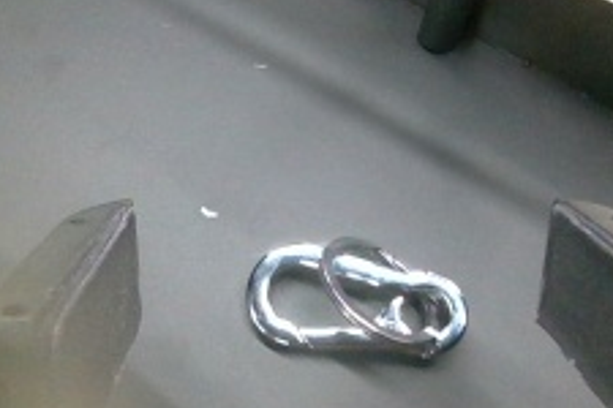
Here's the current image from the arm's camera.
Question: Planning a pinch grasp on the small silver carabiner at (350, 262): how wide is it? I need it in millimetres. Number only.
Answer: 27

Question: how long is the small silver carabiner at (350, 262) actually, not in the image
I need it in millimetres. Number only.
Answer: 50

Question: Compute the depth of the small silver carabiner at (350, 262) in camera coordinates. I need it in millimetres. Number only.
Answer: 142

